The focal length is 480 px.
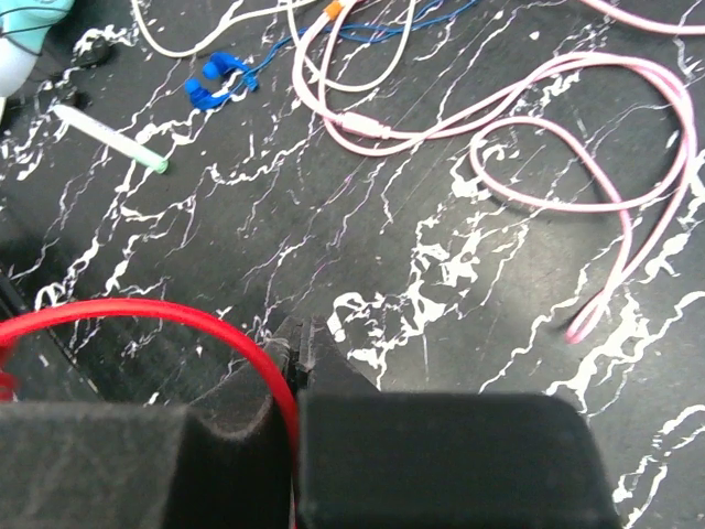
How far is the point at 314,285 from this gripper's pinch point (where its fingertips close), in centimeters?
19.0

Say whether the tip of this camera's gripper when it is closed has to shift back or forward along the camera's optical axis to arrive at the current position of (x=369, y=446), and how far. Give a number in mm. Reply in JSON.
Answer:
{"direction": "back", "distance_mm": 116}

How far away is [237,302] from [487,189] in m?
0.193

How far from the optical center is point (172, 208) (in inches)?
14.56

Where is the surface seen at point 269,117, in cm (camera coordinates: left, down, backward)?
(6.2, -10.9, -35.1)

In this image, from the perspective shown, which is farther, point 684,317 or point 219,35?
point 219,35

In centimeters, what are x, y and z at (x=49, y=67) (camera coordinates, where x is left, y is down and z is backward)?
(26.9, -17.5, -40.7)

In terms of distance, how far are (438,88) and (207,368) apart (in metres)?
0.260

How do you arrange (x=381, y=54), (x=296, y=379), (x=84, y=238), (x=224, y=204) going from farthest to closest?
(x=84, y=238), (x=224, y=204), (x=381, y=54), (x=296, y=379)

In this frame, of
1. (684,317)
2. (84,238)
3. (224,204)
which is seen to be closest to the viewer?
(684,317)

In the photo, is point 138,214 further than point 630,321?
Yes

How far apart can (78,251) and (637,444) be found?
16.90 inches

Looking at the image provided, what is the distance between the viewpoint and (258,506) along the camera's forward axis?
6.1cm

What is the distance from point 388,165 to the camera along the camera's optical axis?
1.073 feet

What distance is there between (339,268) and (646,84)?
216 millimetres

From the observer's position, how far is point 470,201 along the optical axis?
0.313m

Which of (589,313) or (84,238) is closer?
(589,313)

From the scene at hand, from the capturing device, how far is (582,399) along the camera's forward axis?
0.959 feet

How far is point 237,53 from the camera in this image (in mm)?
359

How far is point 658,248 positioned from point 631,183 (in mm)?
41

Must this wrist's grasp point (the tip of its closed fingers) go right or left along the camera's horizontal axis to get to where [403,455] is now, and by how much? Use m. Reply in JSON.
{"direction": "right", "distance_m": 0.019}

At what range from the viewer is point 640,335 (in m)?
0.286

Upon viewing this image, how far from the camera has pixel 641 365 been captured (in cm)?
28.5

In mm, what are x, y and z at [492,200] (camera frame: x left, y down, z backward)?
(-89, -41, -309)

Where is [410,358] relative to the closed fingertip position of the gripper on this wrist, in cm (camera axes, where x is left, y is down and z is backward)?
(-5.4, 4.3, -17.1)

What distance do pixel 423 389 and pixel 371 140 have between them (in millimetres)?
171

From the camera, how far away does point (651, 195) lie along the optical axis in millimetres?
276
